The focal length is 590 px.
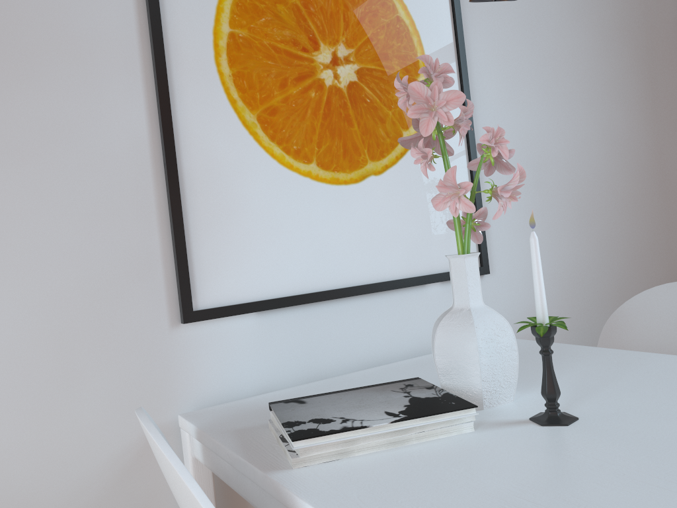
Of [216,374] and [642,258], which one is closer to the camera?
[216,374]

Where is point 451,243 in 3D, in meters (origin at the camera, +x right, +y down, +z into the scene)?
(0.32, -0.01, 1.45)

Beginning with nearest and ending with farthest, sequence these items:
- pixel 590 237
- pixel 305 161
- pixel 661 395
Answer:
pixel 661 395 < pixel 305 161 < pixel 590 237

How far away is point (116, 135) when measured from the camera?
3.53ft

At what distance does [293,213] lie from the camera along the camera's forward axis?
4.06 ft

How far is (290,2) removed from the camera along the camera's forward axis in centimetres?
126

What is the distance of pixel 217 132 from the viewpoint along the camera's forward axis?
116 centimetres

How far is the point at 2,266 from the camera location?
97 centimetres

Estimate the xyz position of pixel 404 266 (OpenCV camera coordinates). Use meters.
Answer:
(0.20, 0.05, 1.37)

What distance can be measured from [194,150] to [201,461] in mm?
572

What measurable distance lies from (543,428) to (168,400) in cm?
66

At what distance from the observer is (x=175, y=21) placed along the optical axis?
1.13 meters

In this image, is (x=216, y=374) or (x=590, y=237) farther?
(x=590, y=237)

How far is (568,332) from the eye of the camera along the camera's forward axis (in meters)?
1.66

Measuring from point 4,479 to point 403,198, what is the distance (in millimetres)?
965

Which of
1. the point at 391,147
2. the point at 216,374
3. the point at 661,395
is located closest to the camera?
the point at 661,395

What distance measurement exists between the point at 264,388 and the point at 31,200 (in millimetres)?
561

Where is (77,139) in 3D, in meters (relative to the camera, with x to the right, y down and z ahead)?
(-0.43, -0.19, 1.04)

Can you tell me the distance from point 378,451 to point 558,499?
0.25 m

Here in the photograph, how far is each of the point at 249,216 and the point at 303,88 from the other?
0.31 metres

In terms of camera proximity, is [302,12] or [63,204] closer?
[63,204]

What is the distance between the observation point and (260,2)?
48.2 inches

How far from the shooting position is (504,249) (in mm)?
1552
